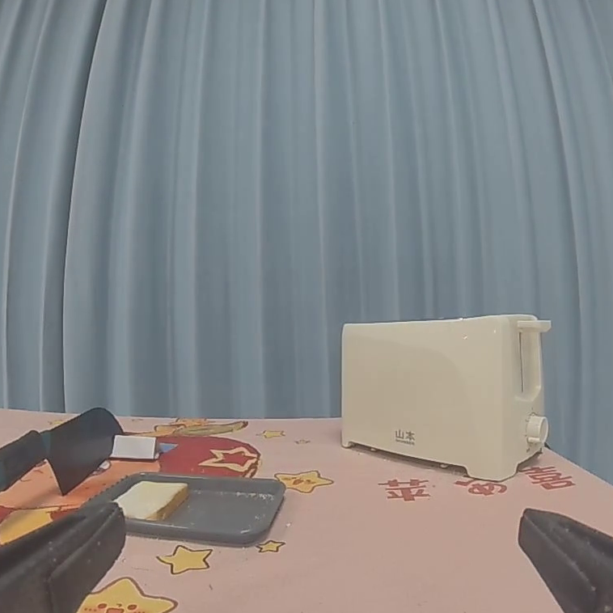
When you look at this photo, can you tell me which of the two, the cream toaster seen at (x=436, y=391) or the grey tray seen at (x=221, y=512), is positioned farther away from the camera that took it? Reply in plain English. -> As for the cream toaster seen at (x=436, y=391) and the grey tray seen at (x=221, y=512), the farther away is the cream toaster.
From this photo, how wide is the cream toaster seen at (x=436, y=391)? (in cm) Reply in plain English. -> The real width of the cream toaster seen at (x=436, y=391) is roughly 14.8cm.
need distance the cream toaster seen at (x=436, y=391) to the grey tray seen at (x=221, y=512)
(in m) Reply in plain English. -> The segment joining the cream toaster seen at (x=436, y=391) and the grey tray seen at (x=221, y=512) has a length of 0.238m.
